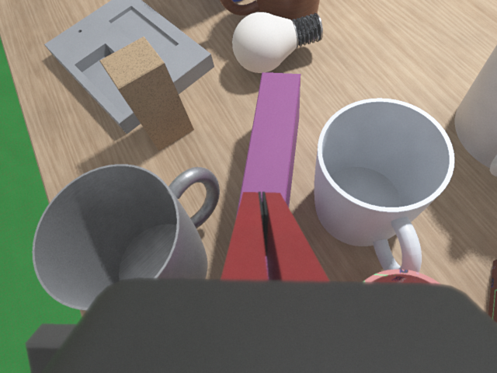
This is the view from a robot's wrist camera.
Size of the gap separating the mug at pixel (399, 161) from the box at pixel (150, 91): 12.4 cm
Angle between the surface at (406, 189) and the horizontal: 85°
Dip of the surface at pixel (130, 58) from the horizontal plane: 0°
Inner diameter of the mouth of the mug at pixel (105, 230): 7.9 cm
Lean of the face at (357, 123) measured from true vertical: 1°
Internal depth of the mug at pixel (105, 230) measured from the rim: 9.2 cm
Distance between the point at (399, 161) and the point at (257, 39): 15.8 cm
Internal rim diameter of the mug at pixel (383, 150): 7.1 cm
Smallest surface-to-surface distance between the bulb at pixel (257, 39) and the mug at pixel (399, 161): 11.0 cm
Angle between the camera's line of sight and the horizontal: 64°
